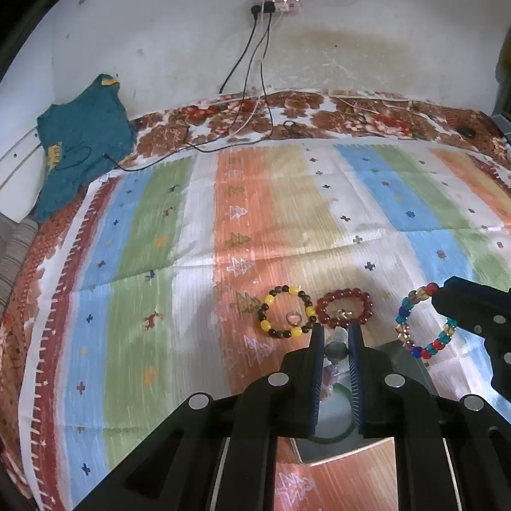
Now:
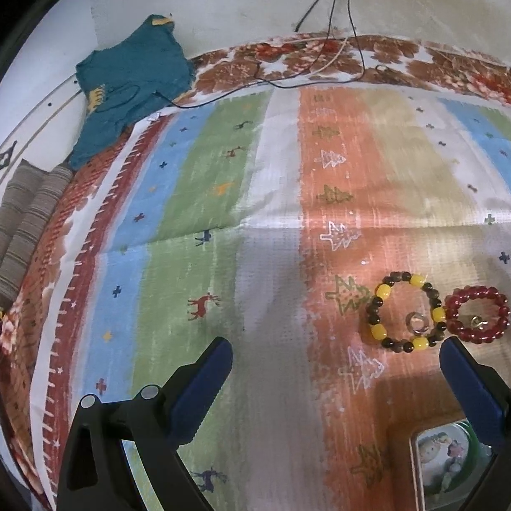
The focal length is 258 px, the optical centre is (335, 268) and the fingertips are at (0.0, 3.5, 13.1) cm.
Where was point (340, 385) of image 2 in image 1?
[240, 360]
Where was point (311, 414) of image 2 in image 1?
[222, 379]
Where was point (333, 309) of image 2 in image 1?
[234, 313]
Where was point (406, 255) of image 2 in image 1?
[286, 274]
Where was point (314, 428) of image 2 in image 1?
[224, 388]
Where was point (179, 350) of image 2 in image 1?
[137, 353]
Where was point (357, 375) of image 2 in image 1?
[251, 354]
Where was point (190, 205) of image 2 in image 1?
[139, 253]
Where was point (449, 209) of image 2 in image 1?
[322, 237]
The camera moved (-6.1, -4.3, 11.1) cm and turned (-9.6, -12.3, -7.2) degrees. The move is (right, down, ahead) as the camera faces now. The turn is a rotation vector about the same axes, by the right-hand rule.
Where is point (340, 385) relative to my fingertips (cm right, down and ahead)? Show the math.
In image 1: (240, 360)
Lens distortion: large, but it has little effect on this depth
Corrected for the turn = (240, 360) rotated by (9.6, 12.3, 7.2) degrees = (295, 302)
Parallax in y = 302 - 385 = -83 px
Pixels from centre = 302 - 268 = 34 px
Depth = (focal length * move down - pixels from centre * move ahead) / parallax = (258 * (-4.3) - 34 * 11.1) / (-83) = (-1109.4 - 377.4) / (-83) = -1486.8 / (-83) = 17.9 cm
Right of the camera: about 0.4 cm
Down from the camera: about 8.8 cm
From the fingertips = (right, down, depth) - fingertips = (0.4, 8.8, 17.9) - (0.0, 3.5, 13.1) = (0.4, 5.3, 4.8) cm
Would the fingertips close on that exact spot? no
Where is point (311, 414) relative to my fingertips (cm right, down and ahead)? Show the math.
In image 1: (222, 379)
Lens distortion: large, but it has little effect on this depth
Corrected for the turn = (222, 379) rotated by (9.6, 12.3, 7.2) degrees = (278, 315)
Parallax in y = 315 - 414 = -99 px
Pixels from centre = 315 - 268 = 47 px
Depth = (focal length * move down - pixels from centre * move ahead) / parallax = (258 * (-4.3) - 47 * 11.1) / (-99) = (-1109.4 - 521.7) / (-99) = -1631.1 / (-99) = 16.5 cm
Right of the camera: about -1.8 cm
Down from the camera: about 10.6 cm
From the fingertips = (right, down, depth) - fingertips = (-1.8, 10.6, 16.5) - (0.0, 3.5, 13.1) = (-1.8, 7.1, 3.4) cm
Would the fingertips close on that exact spot? no
